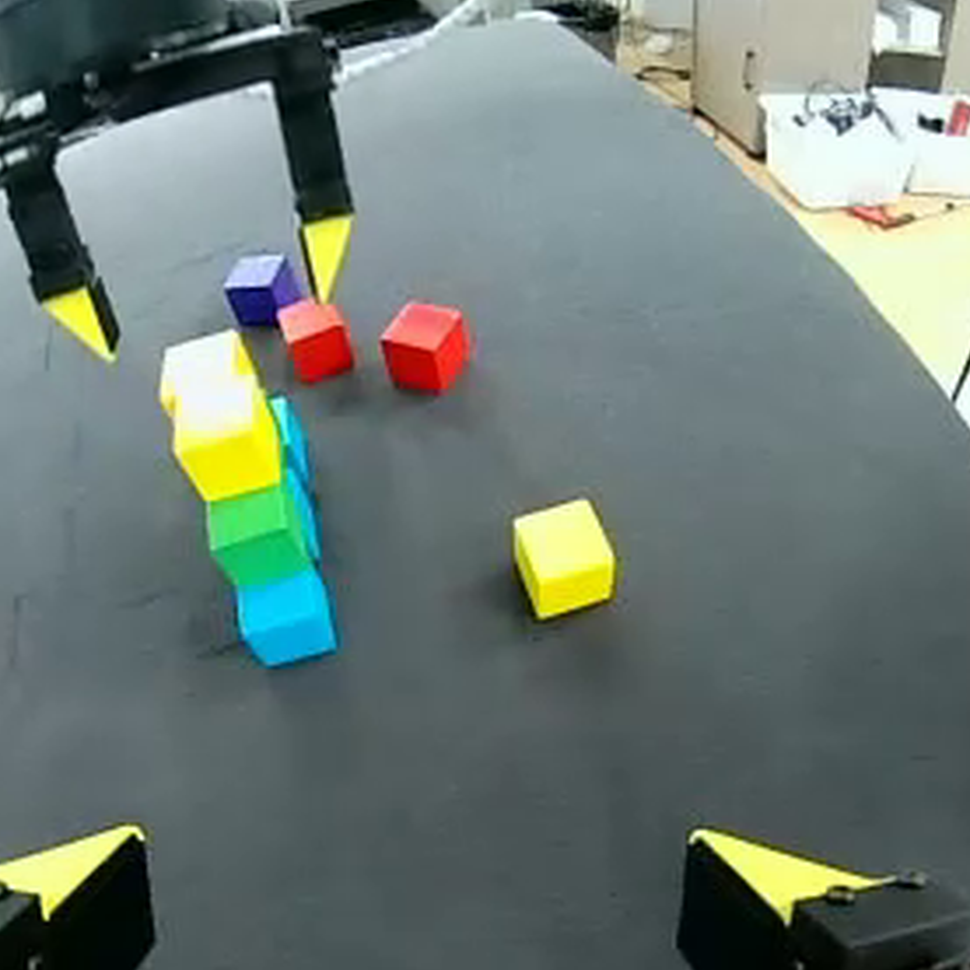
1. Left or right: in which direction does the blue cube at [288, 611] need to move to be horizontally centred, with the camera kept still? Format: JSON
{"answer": "right"}
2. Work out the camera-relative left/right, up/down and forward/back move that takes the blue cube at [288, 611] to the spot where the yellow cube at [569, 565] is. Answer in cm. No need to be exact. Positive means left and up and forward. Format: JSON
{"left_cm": -10, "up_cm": 2, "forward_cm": -1}
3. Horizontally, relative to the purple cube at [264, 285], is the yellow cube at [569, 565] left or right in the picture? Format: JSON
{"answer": "right"}
